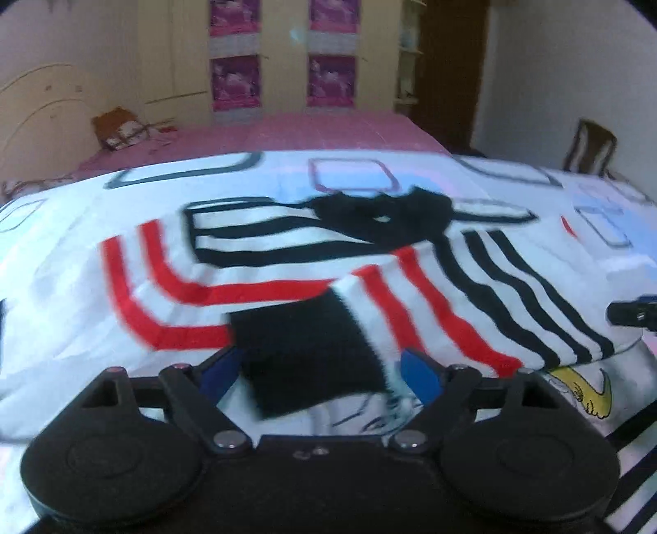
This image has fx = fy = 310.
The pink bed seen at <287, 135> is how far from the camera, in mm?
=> ~1391 mm
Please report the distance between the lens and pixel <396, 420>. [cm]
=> ~14.8 cm
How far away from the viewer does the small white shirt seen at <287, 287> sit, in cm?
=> ~21.8 cm
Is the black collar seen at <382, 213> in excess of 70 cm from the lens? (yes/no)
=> No
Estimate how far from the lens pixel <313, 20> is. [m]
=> ~1.743 m
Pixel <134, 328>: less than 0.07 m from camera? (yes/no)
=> No
